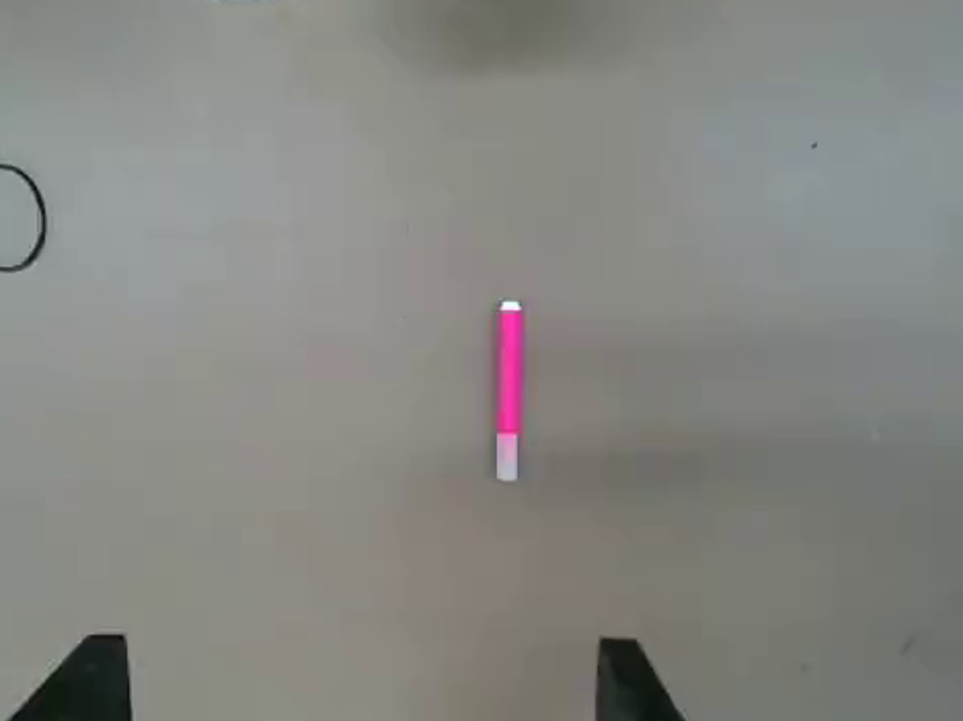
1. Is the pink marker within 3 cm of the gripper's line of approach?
no
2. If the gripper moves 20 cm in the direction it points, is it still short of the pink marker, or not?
yes
